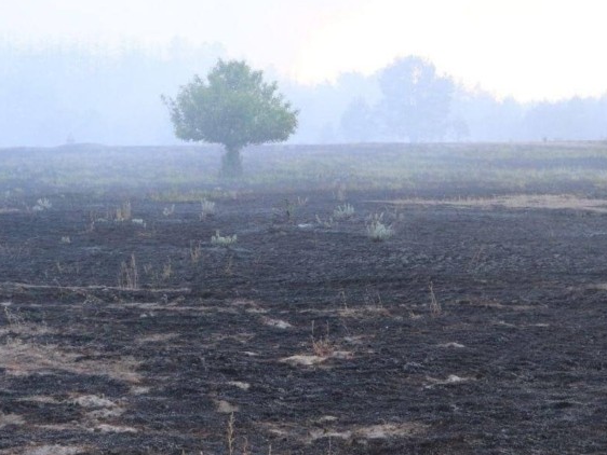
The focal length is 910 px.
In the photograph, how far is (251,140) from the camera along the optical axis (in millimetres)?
53219

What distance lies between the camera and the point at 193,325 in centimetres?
1279

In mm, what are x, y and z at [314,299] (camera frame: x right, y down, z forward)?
(181, 1140, 14489)

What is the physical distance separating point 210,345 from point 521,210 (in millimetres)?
18809

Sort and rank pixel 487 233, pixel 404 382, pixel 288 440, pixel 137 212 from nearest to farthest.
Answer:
pixel 288 440
pixel 404 382
pixel 487 233
pixel 137 212

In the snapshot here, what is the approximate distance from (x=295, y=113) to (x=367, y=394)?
44214 mm

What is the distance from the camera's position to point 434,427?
26.0 feet

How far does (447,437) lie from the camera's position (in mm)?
7576

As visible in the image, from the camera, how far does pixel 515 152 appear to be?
71.9m

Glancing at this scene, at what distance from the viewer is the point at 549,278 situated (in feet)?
52.0

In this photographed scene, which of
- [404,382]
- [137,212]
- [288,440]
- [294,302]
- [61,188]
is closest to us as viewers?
[288,440]

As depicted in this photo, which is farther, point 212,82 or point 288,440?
point 212,82

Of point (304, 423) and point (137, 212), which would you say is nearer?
point (304, 423)

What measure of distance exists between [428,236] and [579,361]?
1187 centimetres

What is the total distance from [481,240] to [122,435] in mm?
14261

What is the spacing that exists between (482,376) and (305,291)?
5.95m

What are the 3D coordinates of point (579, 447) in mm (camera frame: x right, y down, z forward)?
(2201, 1761, 7241)

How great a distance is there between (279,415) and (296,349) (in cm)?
276

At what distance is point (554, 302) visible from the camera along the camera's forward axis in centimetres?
1374

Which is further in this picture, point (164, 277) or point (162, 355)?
point (164, 277)

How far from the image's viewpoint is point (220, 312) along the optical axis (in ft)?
45.0

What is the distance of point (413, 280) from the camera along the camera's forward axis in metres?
15.9

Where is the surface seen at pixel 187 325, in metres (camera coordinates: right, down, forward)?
(-1.62, 1.36, 12.78)
